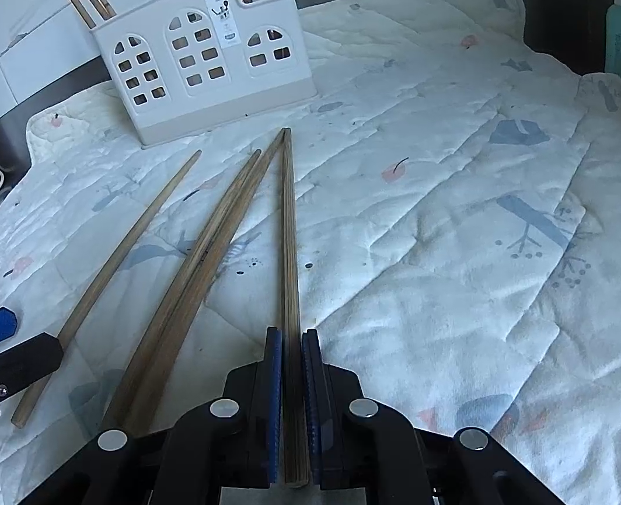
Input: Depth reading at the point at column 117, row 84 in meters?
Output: about 0.290 metres
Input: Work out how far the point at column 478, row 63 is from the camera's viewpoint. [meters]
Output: about 0.324 metres
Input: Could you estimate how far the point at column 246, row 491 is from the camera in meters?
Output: about 0.093 metres
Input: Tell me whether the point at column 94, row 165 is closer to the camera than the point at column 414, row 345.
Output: nope
